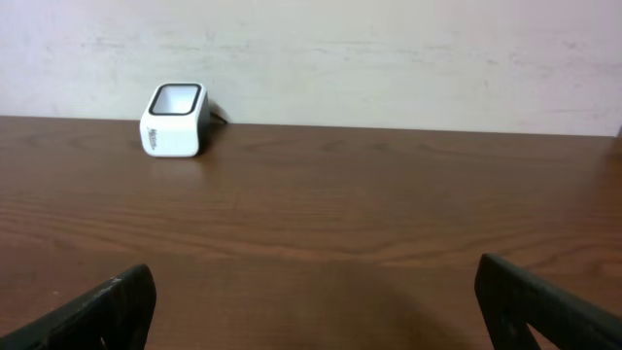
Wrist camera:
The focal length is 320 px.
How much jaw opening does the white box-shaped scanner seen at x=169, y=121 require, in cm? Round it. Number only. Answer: 9
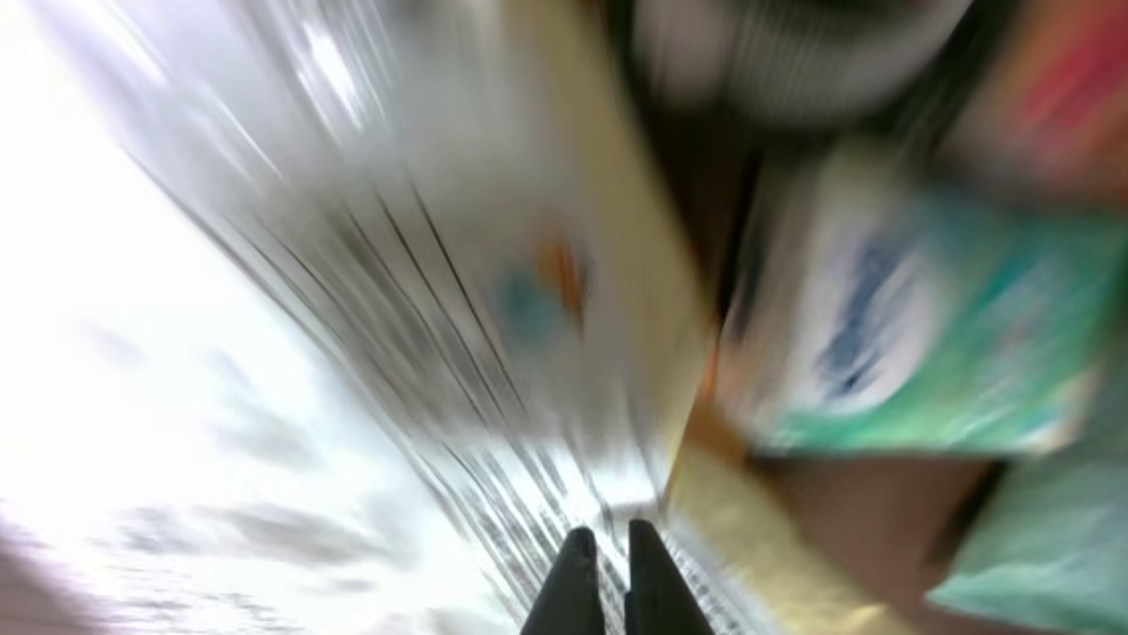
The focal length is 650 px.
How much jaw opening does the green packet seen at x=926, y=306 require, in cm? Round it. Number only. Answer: 6
